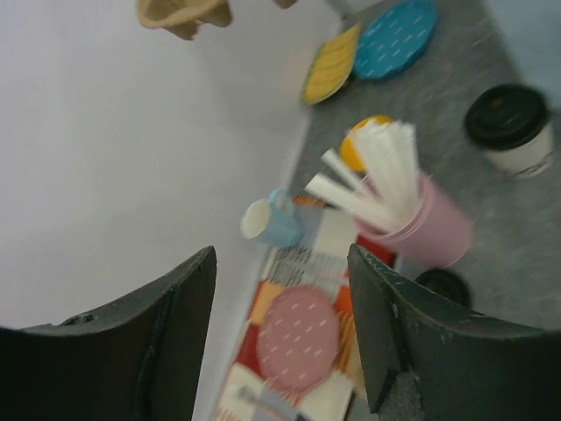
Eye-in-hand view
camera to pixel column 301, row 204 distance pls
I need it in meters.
That's 0.771 meters.

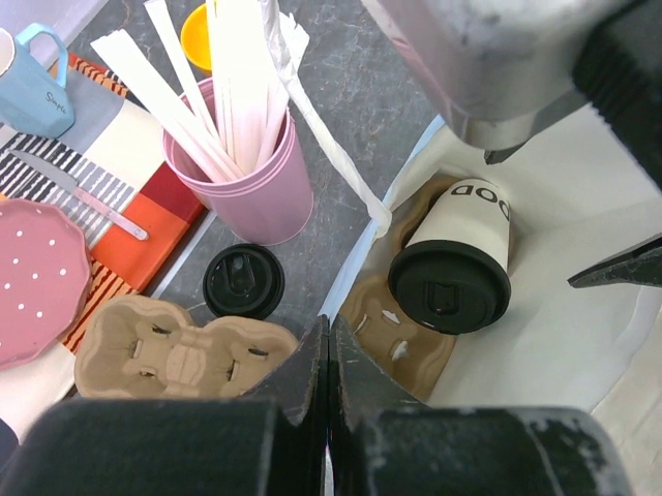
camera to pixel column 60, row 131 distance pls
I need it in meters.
That's 0.495 meters.

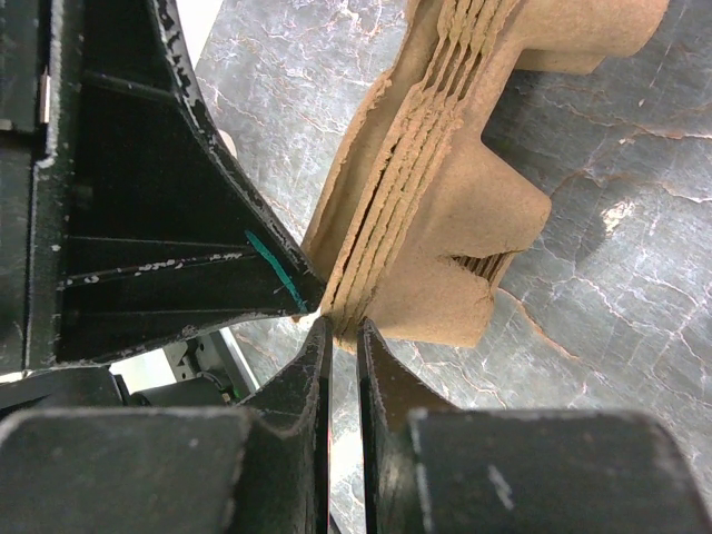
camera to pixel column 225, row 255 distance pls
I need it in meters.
That's 0.114 meters.

